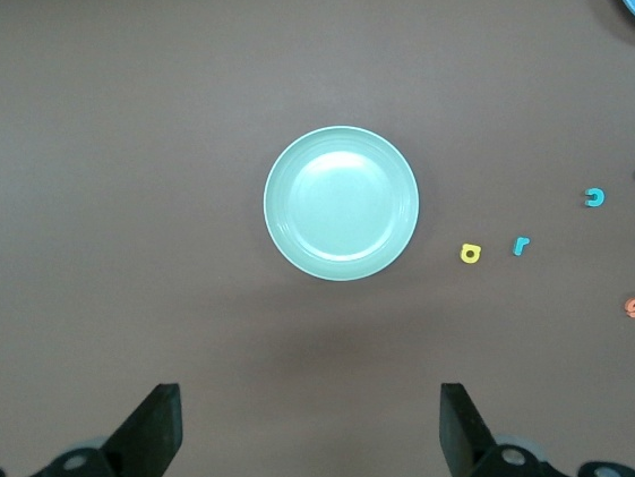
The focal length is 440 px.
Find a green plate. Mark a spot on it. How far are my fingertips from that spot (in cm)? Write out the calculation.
Where the fingertips would meet: pixel (312, 393), depth ≈ 16.4 cm
Green plate: pixel (341, 202), depth ≈ 57.6 cm
Ahead = object depth - fingertip depth = 57.6 - 16.4 = 41.2 cm
Right of the fingertips ≈ 1.2 cm
Down from the fingertips ≈ -9.5 cm
Distance = √(ahead² + right² + down²) = √(41.2² + 1.2² + (-9.5)²) = 42.3 cm
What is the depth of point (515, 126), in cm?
57.2
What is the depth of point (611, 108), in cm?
57.0
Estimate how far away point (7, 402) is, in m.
0.613
